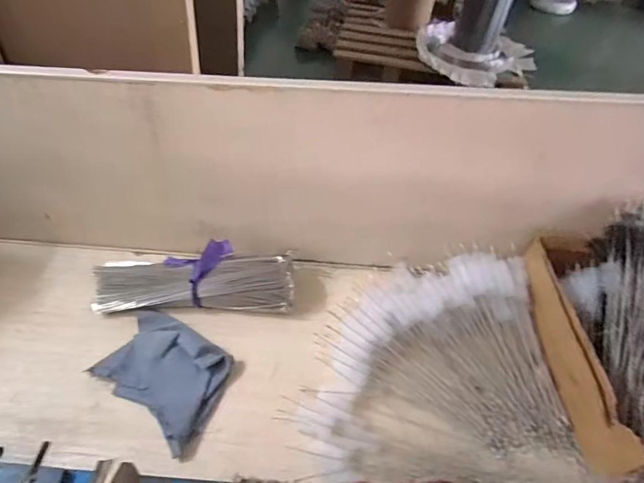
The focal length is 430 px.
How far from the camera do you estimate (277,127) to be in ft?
1.608

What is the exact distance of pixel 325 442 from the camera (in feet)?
1.492

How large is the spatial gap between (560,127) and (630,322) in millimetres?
236

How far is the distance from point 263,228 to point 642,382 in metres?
0.470

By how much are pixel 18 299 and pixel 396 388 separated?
511 millimetres

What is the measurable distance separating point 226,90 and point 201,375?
1.053 feet

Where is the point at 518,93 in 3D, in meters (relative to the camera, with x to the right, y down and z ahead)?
(0.209, -0.159, 0.481)

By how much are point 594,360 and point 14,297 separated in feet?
2.319

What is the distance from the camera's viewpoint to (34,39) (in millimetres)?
1431

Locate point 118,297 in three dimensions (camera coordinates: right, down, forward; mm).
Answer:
(-267, 74, 540)

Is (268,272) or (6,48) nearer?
(268,272)

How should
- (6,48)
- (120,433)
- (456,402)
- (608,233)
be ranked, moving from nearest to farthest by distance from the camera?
1. (120,433)
2. (456,402)
3. (608,233)
4. (6,48)

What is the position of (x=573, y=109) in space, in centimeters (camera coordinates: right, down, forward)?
(27.0, -14.3, 48.9)

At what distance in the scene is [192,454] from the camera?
1.442 ft

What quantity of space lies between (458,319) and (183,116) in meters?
0.414

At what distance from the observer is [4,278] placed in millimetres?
569

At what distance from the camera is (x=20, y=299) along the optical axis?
0.553m

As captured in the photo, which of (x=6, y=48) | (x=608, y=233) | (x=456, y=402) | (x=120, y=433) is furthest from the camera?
(x=6, y=48)

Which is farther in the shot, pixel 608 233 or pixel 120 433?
pixel 608 233

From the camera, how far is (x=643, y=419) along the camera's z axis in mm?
480

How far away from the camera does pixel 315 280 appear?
62.0 centimetres

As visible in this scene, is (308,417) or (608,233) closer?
(308,417)

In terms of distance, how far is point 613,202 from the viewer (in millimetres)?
565
